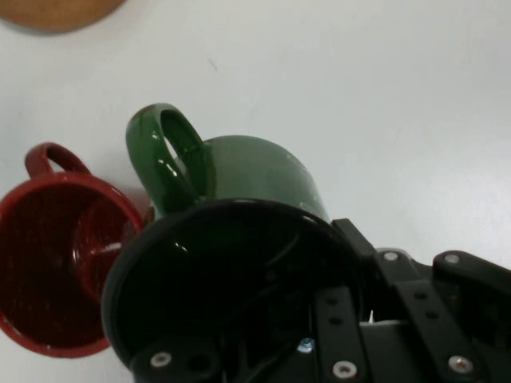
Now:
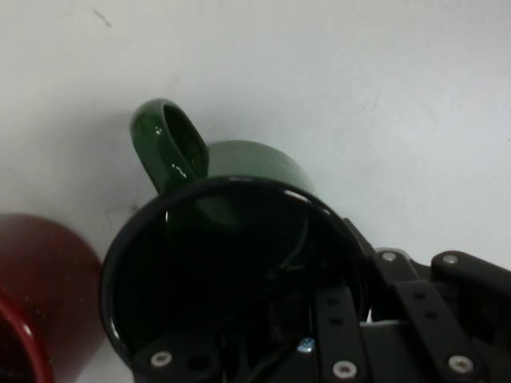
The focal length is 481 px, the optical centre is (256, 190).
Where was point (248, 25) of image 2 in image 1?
[310, 80]
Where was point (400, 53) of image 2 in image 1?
[416, 109]
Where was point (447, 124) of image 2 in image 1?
[448, 162]
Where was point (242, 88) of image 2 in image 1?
[301, 121]
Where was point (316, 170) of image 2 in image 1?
[347, 184]
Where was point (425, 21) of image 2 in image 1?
[436, 88]
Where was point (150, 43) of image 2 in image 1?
[243, 86]
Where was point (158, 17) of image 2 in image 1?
[251, 70]
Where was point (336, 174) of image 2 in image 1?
[361, 189]
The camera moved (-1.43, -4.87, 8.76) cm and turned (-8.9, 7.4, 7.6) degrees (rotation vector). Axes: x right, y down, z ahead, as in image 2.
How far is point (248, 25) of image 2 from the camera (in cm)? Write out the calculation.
Match in image 1: (310, 80)
Lens distortion: small
Corrected for the turn = (310, 80) rotated by (8.9, -7.4, -7.6) degrees = (228, -4)
Parallax in y = -4 - 25 = -29 px
Pixels from centre = -4 - 190 = -194 px
Depth = (focal length × move down - pixels from centre × move ahead) / parallax = (481 × (-4.87) - (-194) × 8.76) / (-29) = (-2342.47 - (-1699.44)) / (-29) = -643.03 / (-29) = 22.2 cm
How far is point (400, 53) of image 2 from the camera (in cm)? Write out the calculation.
Match in image 1: (416, 109)
Lens distortion: small
Corrected for the turn = (416, 109) rotated by (8.9, -7.4, -7.6) degrees = (338, 17)
Parallax in x = 338 - 400 = -62 px
Pixels from centre = 338 - 256 = 82 px
Depth = (focal length × move right - pixels from centre × move ahead) / parallax = (481 × (-1.43) - 82 × 8.76) / (-62) = (-687.83 - 718.32) / (-62) = -1406.15 / (-62) = 22.7 cm
